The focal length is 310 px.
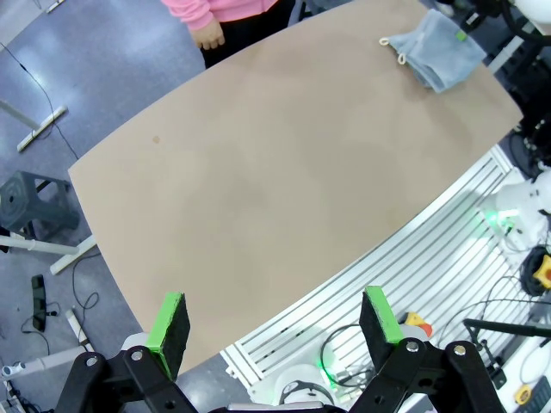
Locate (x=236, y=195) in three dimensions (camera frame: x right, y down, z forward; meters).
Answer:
(-0.084, -0.037, 0.681)

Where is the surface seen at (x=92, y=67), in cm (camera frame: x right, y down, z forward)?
(-131.5, -104.9, 181.7)

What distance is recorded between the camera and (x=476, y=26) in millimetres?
491

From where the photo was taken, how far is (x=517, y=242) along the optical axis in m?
0.72

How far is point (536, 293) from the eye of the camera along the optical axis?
71.2 cm

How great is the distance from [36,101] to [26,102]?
0.448 ft

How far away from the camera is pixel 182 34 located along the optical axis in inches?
71.92

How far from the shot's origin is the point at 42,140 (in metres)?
1.72

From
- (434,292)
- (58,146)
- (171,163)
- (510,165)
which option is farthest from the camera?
(58,146)

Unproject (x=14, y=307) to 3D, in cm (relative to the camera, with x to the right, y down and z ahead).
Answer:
(-176.6, 64.4, 151.2)

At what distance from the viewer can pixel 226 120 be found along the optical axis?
2.352 feet

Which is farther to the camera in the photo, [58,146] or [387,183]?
[58,146]

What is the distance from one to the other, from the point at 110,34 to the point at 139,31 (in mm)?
261

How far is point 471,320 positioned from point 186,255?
2.384 feet

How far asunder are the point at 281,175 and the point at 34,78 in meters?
2.51

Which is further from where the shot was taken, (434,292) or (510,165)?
(510,165)

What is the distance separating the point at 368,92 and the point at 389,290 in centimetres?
51.1

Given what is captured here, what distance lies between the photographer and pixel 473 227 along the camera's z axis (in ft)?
2.57

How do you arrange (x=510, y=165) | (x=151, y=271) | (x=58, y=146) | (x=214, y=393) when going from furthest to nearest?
(x=58, y=146)
(x=214, y=393)
(x=510, y=165)
(x=151, y=271)

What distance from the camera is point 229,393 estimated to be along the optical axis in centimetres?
138.8

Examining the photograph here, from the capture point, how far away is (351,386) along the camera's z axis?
654 mm

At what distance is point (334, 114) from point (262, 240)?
34.3cm
